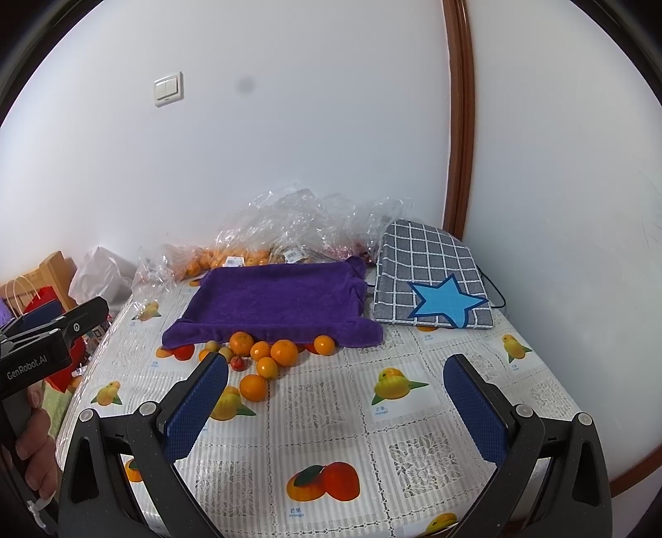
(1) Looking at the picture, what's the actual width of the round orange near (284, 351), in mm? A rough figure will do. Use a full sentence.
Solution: Width-wise, the round orange near (284, 351) comes in at 41 mm.
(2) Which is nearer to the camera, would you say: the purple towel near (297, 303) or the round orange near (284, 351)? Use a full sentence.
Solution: Looking at the purple towel near (297, 303) and the round orange near (284, 351), the camera sits closer to the round orange.
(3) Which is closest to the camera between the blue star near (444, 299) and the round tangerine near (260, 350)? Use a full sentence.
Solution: Comparing the blue star near (444, 299) with the round tangerine near (260, 350), the nearer to the camera is the round tangerine.
